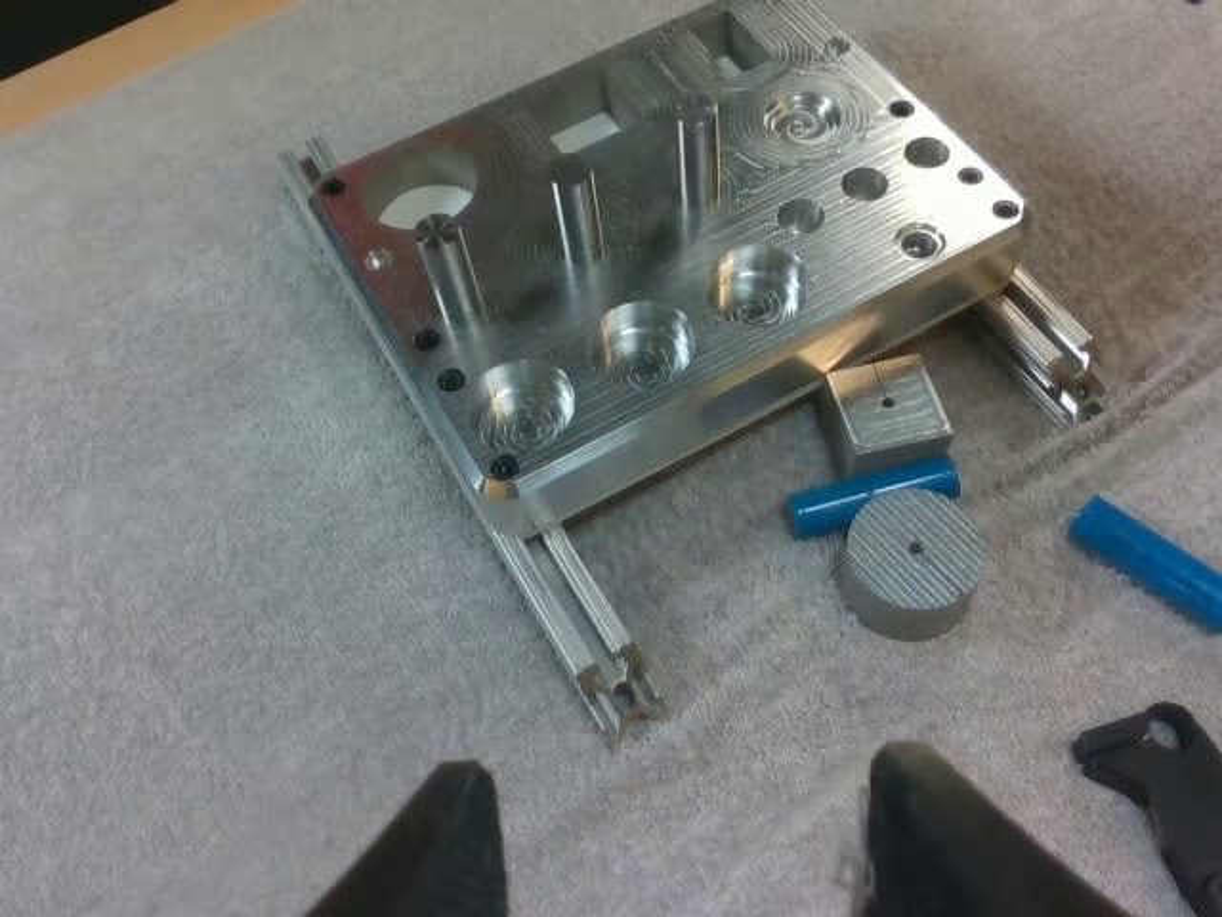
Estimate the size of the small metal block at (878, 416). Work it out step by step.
Real size ≈ 4.6 cm
Opposite edges: (824, 429), (940, 402)
Apparent size = √((940 - 824)² + (429 - 402)²) = 119 px
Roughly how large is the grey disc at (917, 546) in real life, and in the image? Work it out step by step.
Real size ≈ 5.6 cm
Opposite edges: (881, 633), (940, 494)
Apparent size = √((940 - 881)² + (633 - 494)²) = 151 px
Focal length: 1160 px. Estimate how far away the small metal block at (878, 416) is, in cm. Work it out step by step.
Distance = focal length × real size / apparent size = 1160 × 4.6 / 119 = 44.8 cm
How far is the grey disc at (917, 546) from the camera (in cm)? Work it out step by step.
Distance = focal length × real size / apparent size = 1160 × 5.6 / 151 = 43.0 cm
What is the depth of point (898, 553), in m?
0.422
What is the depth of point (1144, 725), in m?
0.402
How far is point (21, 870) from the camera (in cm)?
41.5
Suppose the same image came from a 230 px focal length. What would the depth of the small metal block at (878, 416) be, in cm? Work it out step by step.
Distance = focal length × real size / apparent size = 230 × 4.6 / 119 = 8.9 cm
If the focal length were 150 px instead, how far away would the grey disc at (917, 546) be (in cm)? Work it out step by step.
Distance = focal length × real size / apparent size = 150 × 5.6 / 151 = 5.6 cm
